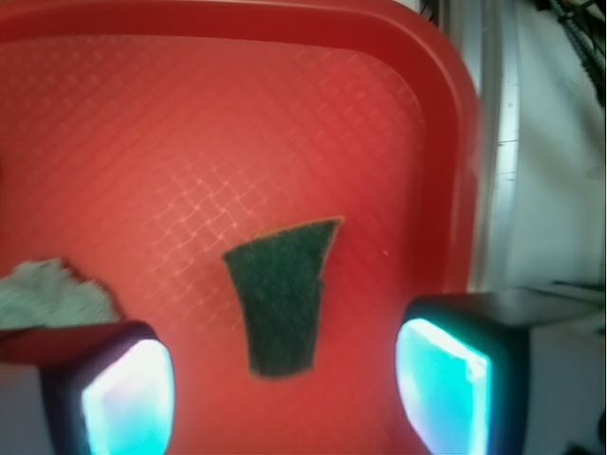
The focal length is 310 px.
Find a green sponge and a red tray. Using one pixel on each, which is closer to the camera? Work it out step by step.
Green sponge: pixel (277, 267), depth ≈ 10.9 cm
Red tray: pixel (172, 130), depth ≈ 13.6 cm
Depths: 10.9 < 13.6
Answer: green sponge
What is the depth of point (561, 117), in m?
0.14
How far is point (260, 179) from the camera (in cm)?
13.7
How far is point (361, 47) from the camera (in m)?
0.13
